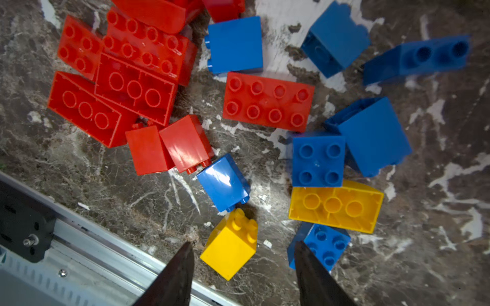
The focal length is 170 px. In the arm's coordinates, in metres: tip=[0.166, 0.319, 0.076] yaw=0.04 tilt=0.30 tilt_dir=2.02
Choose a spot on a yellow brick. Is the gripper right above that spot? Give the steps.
Yellow brick: at (346, 207)
Where the gripper would land: (253, 195)
Offset right in the picture ~ 0.075 m
Offset up in the picture ~ 0.003 m
Picture right, in the arm's axes = (cos(yaw), sin(yaw)) = (cos(0.04), sin(0.04)) = (0.999, 0.040)
Picture up, in the arm's axes = (-sin(yaw), cos(yaw)) = (-0.040, 0.999)
Move = offset right * picture right + offset up * picture up = 0.075 * (0.999, 0.040) + 0.003 * (-0.040, 0.999) = (0.075, 0.006) m
New position = tip + move = (0.166, 0.319) + (0.075, 0.006) = (0.241, 0.325) m
Distance to move = sqrt(0.075**2 + 0.006**2) = 0.075 m
Lined up (within 0.02 m)? 0.075 >= 0.02, so no
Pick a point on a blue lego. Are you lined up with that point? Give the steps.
Blue lego: at (441, 54)
Where the gripper would land: (253, 195)
Offset right in the picture ~ 0.102 m
Offset up in the picture ~ 0.099 m
Picture right, in the arm's axes = (cos(yaw), sin(yaw)) = (cos(0.04), sin(0.04)) = (0.999, 0.040)
Picture up, in the arm's axes = (-sin(yaw), cos(yaw)) = (-0.040, 0.999)
Move = offset right * picture right + offset up * picture up = 0.102 * (0.999, 0.040) + 0.099 * (-0.040, 0.999) = (0.098, 0.103) m
New position = tip + move = (0.166, 0.319) + (0.098, 0.103) = (0.264, 0.422) m
Distance to move = sqrt(0.098**2 + 0.103**2) = 0.142 m
Lined up (within 0.02 m)? 0.142 >= 0.02, so no
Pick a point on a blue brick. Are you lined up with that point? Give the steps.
Blue brick: at (335, 41)
Where the gripper would land: (253, 195)
Offset right in the picture ~ 0.050 m
Offset up in the picture ~ 0.110 m
Picture right, in the arm's axes = (cos(yaw), sin(yaw)) = (cos(0.04), sin(0.04)) = (0.999, 0.040)
Picture up, in the arm's axes = (-sin(yaw), cos(yaw)) = (-0.040, 0.999)
Move = offset right * picture right + offset up * picture up = 0.050 * (0.999, 0.040) + 0.110 * (-0.040, 0.999) = (0.046, 0.112) m
New position = tip + move = (0.166, 0.319) + (0.046, 0.112) = (0.212, 0.431) m
Distance to move = sqrt(0.046**2 + 0.112**2) = 0.121 m
Lined up (within 0.02 m)? 0.121 >= 0.02, so no
